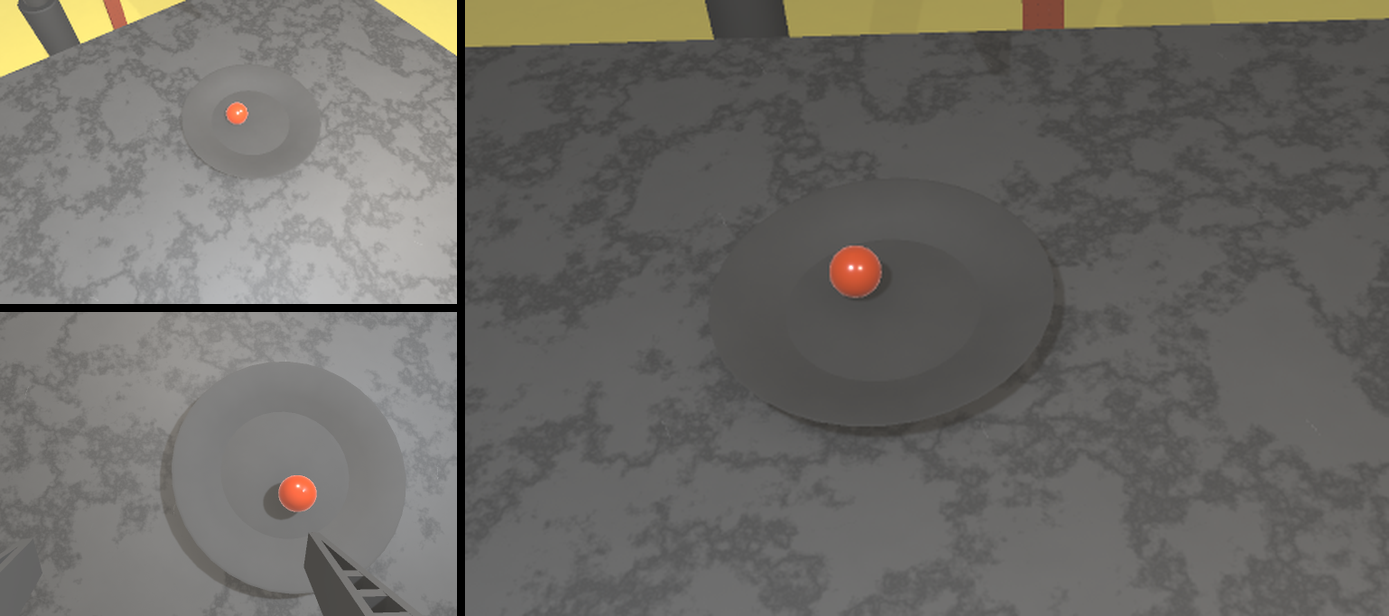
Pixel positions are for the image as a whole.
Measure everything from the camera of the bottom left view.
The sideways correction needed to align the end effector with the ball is 0.11 m to the right.
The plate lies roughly 0.29 m from the fingertips.
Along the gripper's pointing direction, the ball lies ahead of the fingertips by 0.20 m.
